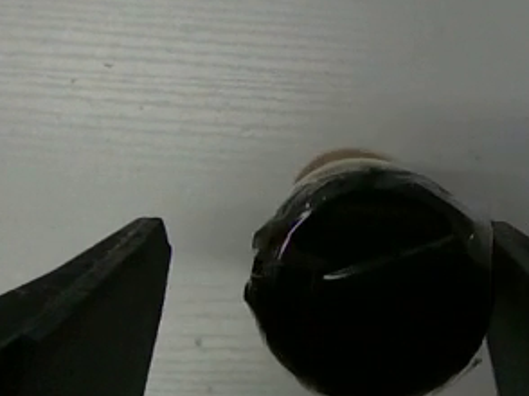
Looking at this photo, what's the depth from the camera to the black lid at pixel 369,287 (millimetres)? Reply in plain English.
The black lid at pixel 369,287 lies at roughly 115 mm from the camera.

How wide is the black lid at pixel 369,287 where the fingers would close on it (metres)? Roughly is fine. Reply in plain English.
The black lid at pixel 369,287 has a width of 0.04 m.

